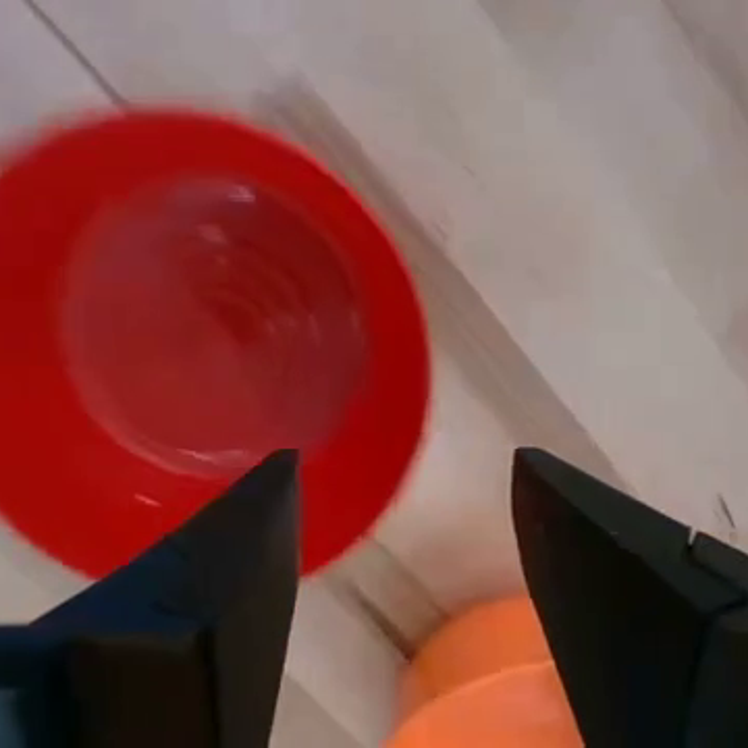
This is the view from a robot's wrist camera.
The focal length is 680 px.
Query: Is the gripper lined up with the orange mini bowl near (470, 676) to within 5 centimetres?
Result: no
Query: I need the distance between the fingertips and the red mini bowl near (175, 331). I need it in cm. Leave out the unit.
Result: 11.3
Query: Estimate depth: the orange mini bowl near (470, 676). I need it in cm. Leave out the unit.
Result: 18.4
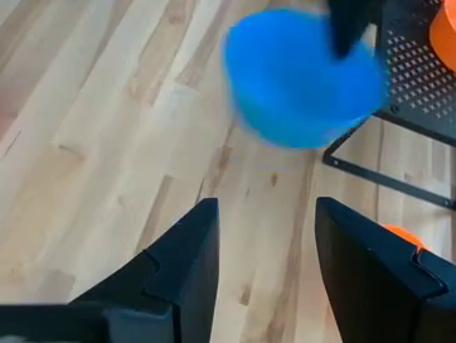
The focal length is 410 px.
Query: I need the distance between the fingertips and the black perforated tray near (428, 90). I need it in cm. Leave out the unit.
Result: 41.4
